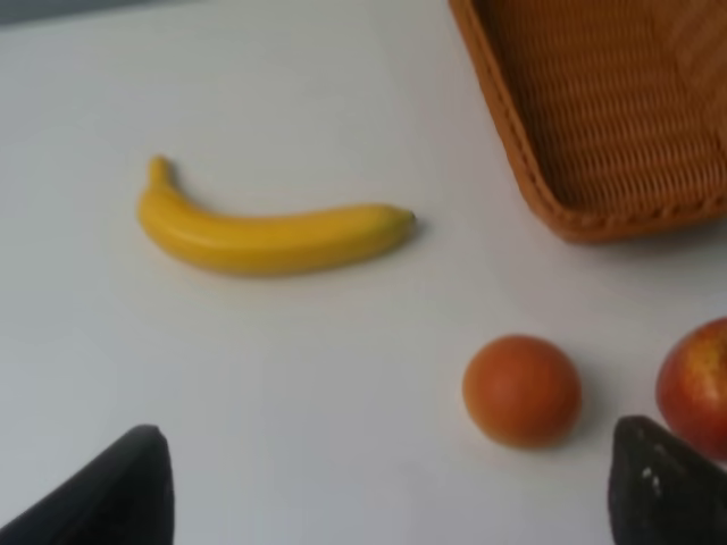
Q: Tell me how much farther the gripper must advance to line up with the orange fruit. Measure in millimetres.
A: ~216 mm
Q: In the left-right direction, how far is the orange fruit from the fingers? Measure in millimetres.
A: right 80 mm
